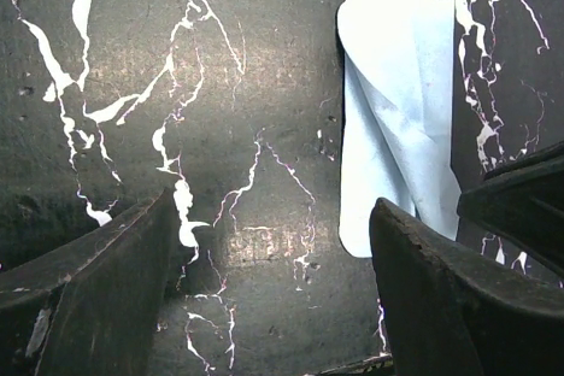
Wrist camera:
How far should the end effector advance along its axis to be level with the light blue cloth near (395, 33)?
4.7 inches
Can you see if the light blue cloth near (395, 33) is left of the fingertips?
no
